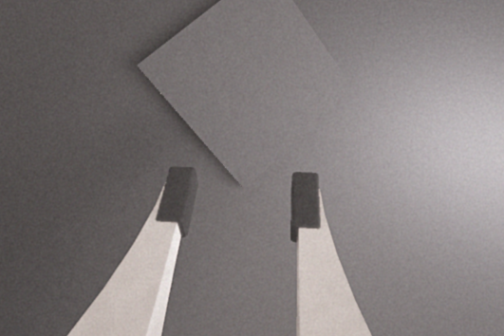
> does the gripper need to shift right to line up with pixel x=136, y=51
Write 1 for yes and 0 for no.
0
> Can you see if pixel x=377, y=83 is left of the fingertips? Write 1 for yes and 0 for no.
0
> Say whether the tile at x=249, y=76 is less than 0.023m from the pincer tips. Write 1 for yes and 0 for no.
0
> What is the lateral distance, with direction, from the gripper tips to pixel x=208, y=215? Report lengths in m.
left 0.019m
> Along the gripper's forward direction, how far do the fingertips have left to pixel x=208, y=215? Report lengths in m.
0.015m
